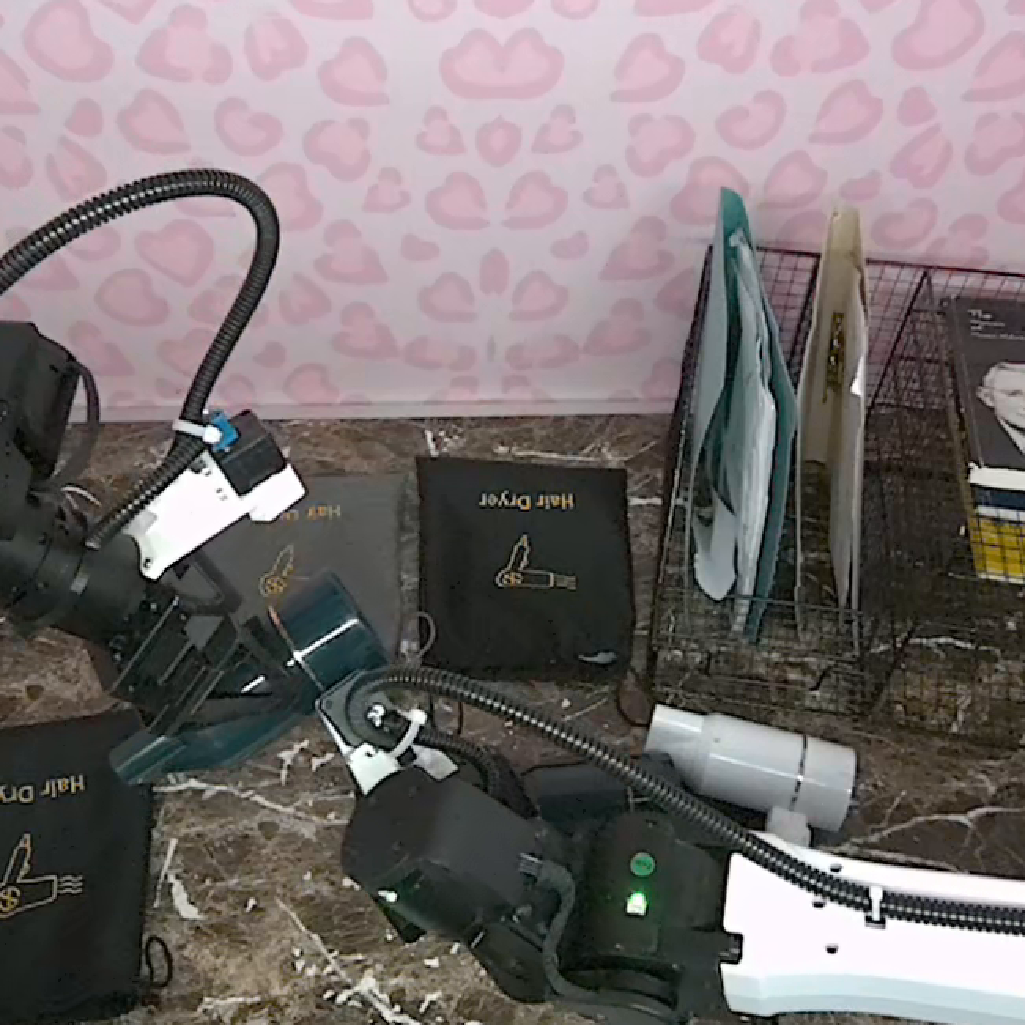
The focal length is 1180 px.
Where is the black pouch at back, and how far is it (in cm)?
(509, 550), 111.9 cm
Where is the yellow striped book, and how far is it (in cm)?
(1005, 525), 98.9 cm
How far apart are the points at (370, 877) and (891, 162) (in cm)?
84.8
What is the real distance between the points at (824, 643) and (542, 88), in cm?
54.7
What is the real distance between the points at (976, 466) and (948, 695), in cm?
23.8
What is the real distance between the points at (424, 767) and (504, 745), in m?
0.400
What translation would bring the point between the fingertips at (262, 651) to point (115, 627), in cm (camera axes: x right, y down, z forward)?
-6.0, -2.2, -8.7
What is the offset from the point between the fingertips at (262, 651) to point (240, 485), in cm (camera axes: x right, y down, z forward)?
0.1, -9.3, -8.0
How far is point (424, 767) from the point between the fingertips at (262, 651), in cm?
12.8
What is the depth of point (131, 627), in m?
0.586
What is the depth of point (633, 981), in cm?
49.1
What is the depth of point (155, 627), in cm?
57.1
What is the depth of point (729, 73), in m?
0.994
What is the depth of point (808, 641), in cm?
105.4
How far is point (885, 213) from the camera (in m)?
1.097
